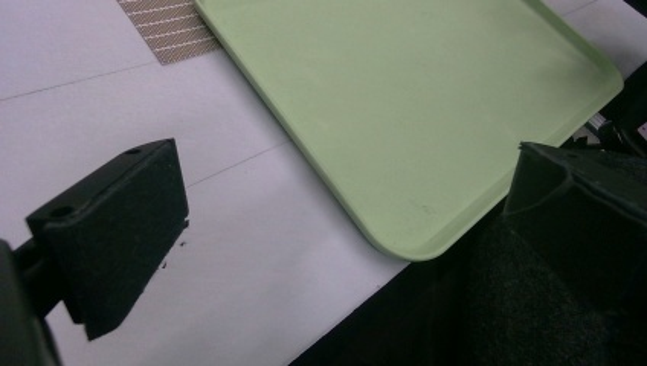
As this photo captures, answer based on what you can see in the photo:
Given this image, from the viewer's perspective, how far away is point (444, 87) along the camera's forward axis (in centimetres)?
28.2

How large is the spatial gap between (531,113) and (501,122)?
1.71 inches

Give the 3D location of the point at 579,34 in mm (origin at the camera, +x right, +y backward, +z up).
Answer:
(291, -374, 170)

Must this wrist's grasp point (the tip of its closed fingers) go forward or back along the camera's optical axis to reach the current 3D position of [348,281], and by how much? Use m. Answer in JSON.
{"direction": "forward", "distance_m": 0.077}

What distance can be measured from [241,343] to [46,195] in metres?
0.121

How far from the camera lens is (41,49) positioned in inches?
7.85

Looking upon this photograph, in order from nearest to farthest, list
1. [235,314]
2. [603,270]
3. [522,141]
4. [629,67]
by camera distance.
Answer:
[603,270] → [235,314] → [522,141] → [629,67]

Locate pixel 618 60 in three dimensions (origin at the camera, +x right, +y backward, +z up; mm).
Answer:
(356, -397, 149)

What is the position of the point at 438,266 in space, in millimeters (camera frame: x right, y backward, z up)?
(80, -231, -58)

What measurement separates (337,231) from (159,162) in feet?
0.437

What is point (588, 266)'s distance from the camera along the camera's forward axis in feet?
0.212

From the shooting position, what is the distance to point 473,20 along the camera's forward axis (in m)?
0.346

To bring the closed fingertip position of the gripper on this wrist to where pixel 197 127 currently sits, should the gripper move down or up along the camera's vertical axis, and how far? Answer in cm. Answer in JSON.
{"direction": "up", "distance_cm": 3.0}

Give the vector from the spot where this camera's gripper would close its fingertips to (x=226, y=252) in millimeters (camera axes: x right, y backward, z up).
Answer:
(-56, -66, -41)

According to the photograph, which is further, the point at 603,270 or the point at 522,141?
the point at 522,141

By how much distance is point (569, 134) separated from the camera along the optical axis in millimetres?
287

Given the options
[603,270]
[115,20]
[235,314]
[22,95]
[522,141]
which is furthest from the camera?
[522,141]

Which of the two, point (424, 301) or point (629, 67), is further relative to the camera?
point (629, 67)

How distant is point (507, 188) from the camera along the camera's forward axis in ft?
0.791

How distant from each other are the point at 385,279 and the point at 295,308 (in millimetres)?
56

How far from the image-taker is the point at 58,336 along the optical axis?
0.139 meters

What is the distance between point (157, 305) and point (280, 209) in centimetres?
7.8

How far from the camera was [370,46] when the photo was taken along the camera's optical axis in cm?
28.1

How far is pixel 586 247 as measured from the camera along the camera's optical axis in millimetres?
65

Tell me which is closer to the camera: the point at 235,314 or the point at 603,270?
the point at 603,270

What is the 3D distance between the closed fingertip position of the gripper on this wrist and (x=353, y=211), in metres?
0.093

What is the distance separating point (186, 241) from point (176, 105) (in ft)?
0.294
